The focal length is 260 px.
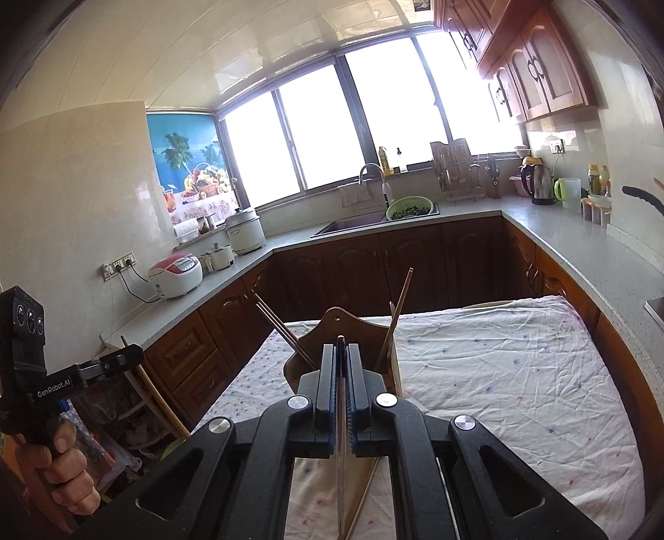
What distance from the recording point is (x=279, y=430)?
64 mm

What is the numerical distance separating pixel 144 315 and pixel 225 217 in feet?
4.28

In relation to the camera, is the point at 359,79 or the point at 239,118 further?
the point at 239,118

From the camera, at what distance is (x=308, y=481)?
0.28m

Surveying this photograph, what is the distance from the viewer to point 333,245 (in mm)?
1504

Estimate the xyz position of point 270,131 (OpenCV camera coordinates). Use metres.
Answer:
(-0.619, -1.426, 2.019)

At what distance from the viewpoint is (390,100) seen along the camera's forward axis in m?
1.61

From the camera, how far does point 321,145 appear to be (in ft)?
6.45

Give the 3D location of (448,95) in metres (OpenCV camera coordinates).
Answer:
(0.855, -1.461, 1.428)

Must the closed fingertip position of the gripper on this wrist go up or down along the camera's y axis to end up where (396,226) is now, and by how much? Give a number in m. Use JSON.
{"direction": "up", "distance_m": 0.352}

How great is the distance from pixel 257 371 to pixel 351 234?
3.421 feet

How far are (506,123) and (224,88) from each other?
2318 mm

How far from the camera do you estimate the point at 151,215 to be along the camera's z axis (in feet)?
4.36

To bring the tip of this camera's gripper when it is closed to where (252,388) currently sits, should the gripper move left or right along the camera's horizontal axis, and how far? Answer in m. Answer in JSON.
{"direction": "left", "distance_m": 0.184}

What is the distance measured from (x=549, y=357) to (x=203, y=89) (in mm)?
2608

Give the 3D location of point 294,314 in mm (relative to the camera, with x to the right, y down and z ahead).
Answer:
(-314, 216, 1856)

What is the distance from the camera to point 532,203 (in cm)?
105.0

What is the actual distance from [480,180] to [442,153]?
0.993ft

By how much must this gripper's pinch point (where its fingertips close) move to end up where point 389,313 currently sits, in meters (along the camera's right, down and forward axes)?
(0.331, 0.144, 1.460)

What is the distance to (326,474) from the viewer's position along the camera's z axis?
286 millimetres

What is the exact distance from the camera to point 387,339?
0.31 meters

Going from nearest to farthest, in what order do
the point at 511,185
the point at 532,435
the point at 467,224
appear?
the point at 532,435
the point at 467,224
the point at 511,185

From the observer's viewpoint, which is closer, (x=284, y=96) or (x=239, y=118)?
(x=284, y=96)

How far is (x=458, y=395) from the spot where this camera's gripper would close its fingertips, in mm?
323

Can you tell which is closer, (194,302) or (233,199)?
(194,302)

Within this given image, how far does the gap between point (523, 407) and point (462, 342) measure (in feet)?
0.66

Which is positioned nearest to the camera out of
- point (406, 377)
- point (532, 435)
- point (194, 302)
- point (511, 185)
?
point (532, 435)
